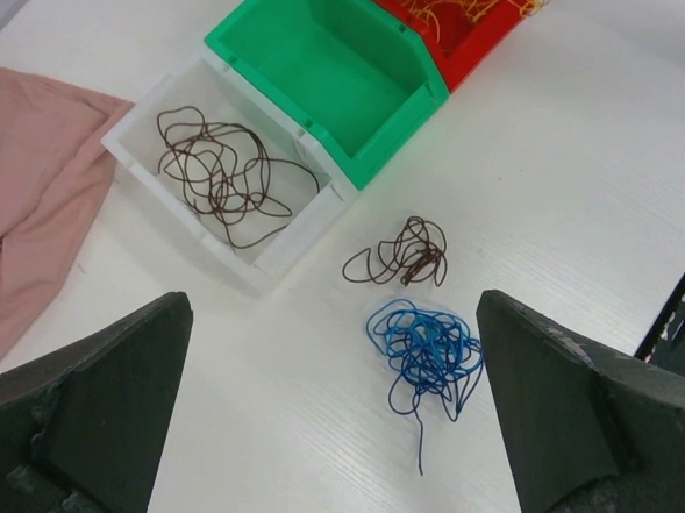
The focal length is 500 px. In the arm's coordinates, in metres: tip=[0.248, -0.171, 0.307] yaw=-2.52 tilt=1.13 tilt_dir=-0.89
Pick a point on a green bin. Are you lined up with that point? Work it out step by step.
Green bin: at (327, 59)
Going straight down, the gripper lands at: (376, 338)
Error right in the picture ≈ -0.042 m
Error up in the picture ≈ 0.270 m
Picture right, in the arm's axes = (cos(yaw), sin(yaw)) = (cos(-2.52), sin(-2.52)) = (-0.813, -0.582)
Picture up, in the arm's axes = (-sin(yaw), cos(yaw)) = (0.582, -0.813)
Move = error right * picture right + error up * picture up = -0.042 * (-0.813, -0.582) + 0.270 * (0.582, -0.813) = (0.191, -0.195) m
New position = tip + move = (0.248, -0.171) + (0.191, -0.195) = (0.439, -0.366) m
Length of the move = sqrt(0.191^2 + (-0.195)^2) = 0.273 m
Lined up (within 0.02 m)? 0.273 >= 0.02, so no
